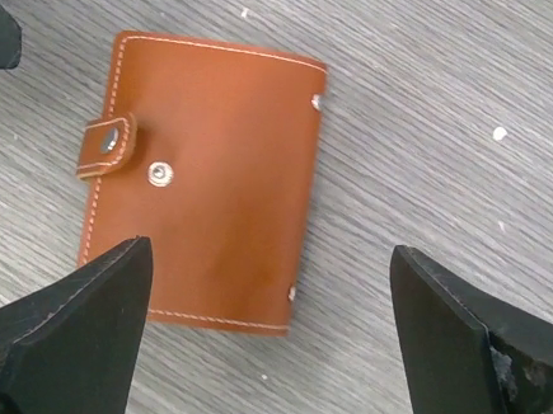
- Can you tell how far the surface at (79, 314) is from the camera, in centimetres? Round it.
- Depth: 10 centimetres.
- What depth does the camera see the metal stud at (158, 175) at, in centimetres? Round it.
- It's about 20 centimetres away.
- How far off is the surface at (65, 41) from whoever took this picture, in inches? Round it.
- Approximately 8 inches.
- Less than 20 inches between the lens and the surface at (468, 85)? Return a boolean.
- true
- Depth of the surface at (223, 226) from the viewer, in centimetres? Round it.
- I'd estimate 20 centimetres.
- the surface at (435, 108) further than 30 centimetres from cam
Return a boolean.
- false
